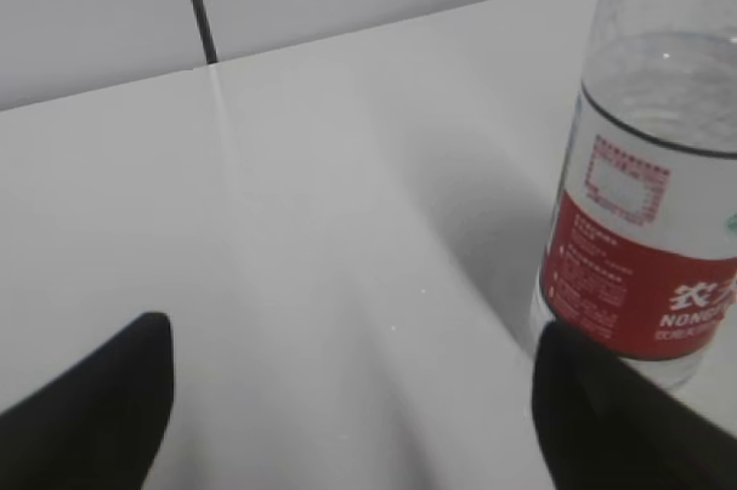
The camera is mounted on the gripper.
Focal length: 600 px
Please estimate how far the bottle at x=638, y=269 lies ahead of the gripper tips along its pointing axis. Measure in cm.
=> 5.4 cm
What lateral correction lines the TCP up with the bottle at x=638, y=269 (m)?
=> Right 0.082 m
